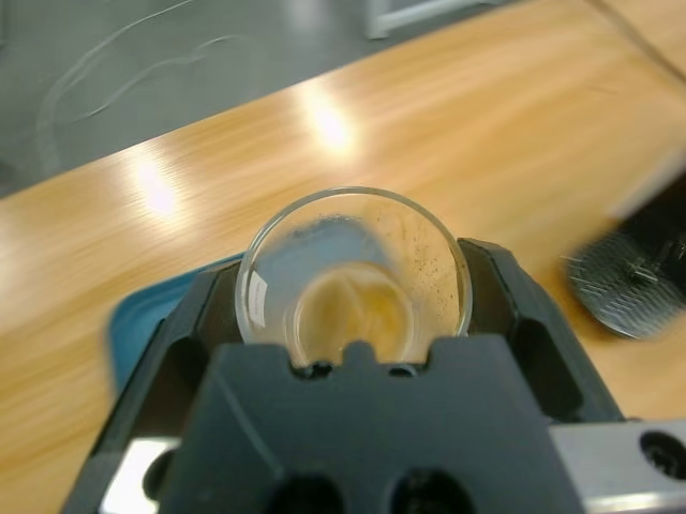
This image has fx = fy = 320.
What's nearer the camera in this picture, pixel <331, 130> or pixel <635, 394>?
Going with pixel <635, 394>.
closer one? pixel <193, 87> / pixel <643, 439>
Pixel <643, 439>, it seems.
What's the z-distance of pixel <645, 136> from the camera?
The depth is 13.5 inches.
Give me the direct distance from pixel <643, 439> to pixel <645, 136>.
Just about 17.5 inches.
Along the viewing direction, how far away is pixel <238, 58>?
It's about 61.2 inches away.
